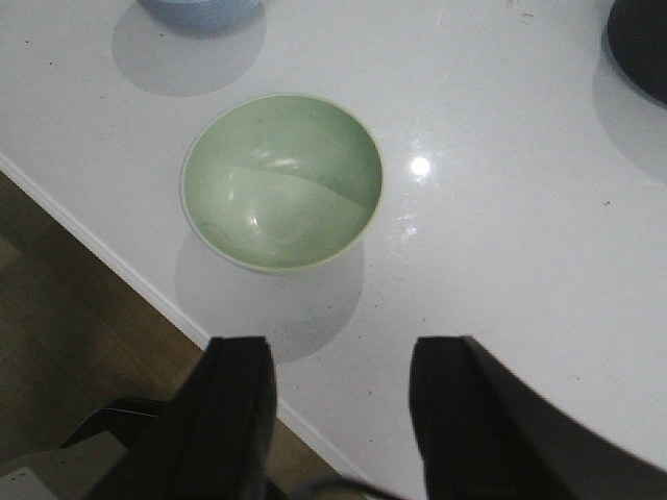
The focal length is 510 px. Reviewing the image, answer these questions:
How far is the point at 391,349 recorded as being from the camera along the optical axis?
351mm

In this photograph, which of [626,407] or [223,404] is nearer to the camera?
[223,404]

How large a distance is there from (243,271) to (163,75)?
0.646ft

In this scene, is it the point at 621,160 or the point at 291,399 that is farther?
the point at 621,160

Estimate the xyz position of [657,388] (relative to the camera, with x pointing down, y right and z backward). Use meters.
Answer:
(0.098, 0.214, -0.338)

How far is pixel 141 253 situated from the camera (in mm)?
381

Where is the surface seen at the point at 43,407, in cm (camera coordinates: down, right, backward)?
(36.2, -61.2, -110.4)

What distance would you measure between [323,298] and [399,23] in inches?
10.54

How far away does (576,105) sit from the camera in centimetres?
43.0

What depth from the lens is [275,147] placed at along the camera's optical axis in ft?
1.24

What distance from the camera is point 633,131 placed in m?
0.42

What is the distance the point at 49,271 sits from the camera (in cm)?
122.5

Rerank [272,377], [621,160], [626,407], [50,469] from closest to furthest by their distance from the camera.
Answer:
[272,377]
[626,407]
[621,160]
[50,469]

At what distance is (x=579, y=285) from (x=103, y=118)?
39.3 cm

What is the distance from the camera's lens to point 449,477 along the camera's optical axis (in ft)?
0.26

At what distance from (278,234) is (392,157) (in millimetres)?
114

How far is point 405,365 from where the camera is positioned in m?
0.35

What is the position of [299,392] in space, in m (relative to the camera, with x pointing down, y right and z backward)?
(0.102, -0.020, -0.341)

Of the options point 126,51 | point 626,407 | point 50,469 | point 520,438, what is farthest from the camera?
point 50,469

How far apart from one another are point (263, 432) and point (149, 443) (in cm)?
2.4

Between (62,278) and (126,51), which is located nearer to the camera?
(126,51)

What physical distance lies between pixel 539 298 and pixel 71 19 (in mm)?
466

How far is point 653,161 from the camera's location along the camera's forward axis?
1.335ft
